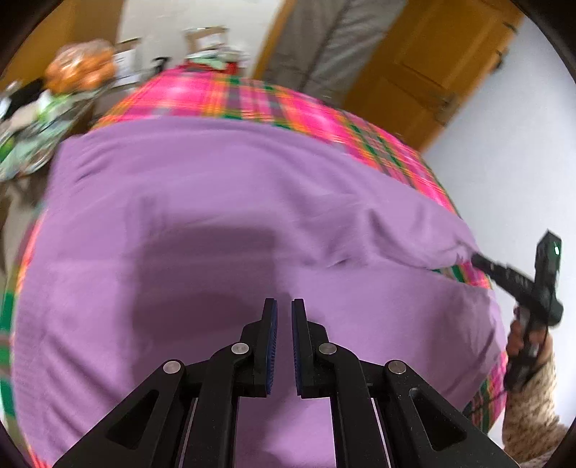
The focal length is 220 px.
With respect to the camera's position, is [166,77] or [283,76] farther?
[283,76]

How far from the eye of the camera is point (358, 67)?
4.293ft

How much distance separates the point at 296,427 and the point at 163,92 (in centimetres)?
44.9

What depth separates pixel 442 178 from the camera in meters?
1.005

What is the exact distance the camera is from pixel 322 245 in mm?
168

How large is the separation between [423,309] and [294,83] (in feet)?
6.081

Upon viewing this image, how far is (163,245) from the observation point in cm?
12.7

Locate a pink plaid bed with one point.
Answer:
(234, 97)

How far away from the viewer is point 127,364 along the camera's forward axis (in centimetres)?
8.5

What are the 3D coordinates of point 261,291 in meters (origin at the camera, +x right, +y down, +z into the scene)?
(-0.016, 0.028, 0.138)

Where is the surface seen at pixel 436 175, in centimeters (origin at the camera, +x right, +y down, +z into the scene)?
(88.3, -42.3, 104.2)

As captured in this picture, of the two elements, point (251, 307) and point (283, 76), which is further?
point (283, 76)

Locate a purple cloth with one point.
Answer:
(216, 202)

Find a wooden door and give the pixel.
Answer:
(414, 61)

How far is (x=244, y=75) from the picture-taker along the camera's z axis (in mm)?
1086

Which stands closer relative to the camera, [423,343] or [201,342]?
[201,342]

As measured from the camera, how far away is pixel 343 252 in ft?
0.537

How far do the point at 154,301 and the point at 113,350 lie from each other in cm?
4.0

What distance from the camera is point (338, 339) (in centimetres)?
14.4

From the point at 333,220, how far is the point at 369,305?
76 millimetres
